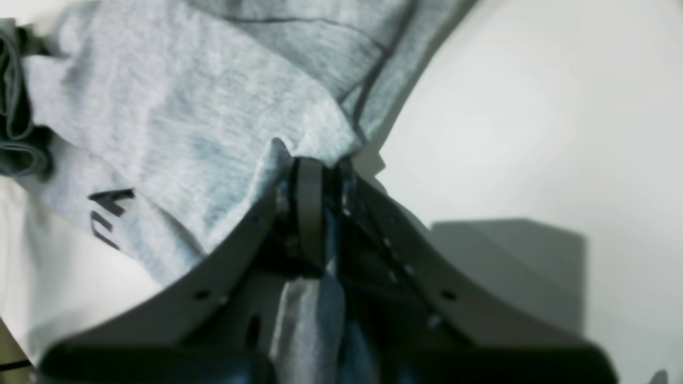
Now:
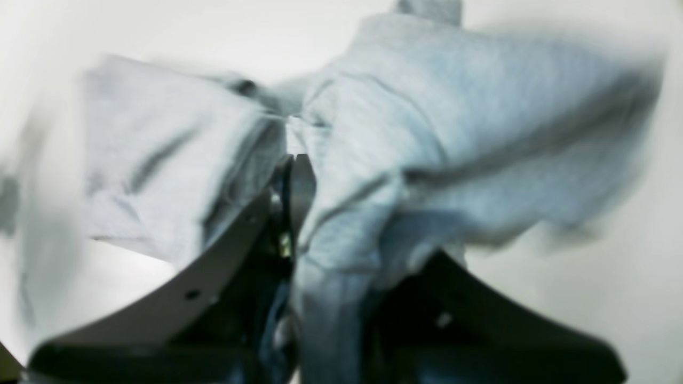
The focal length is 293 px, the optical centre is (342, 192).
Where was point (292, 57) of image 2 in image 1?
out of view
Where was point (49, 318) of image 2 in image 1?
[8, 274]
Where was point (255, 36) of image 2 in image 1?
out of view
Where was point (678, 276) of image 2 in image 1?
[539, 165]
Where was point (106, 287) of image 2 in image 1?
[35, 243]
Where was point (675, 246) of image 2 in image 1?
[530, 119]
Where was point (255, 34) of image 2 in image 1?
out of view
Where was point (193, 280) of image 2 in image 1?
on the gripper
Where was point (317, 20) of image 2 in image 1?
out of view
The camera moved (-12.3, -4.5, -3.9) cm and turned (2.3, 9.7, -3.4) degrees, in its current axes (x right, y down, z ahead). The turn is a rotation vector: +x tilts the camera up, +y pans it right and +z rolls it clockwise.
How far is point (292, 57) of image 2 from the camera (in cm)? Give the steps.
Match in image 1: out of view, so can't triangulate
Estimated depth ~ 20.4 cm
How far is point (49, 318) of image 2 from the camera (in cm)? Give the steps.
Match in image 1: (8, 274)
Lens distortion: too large to triangulate
Estimated depth ~ 27.2 cm
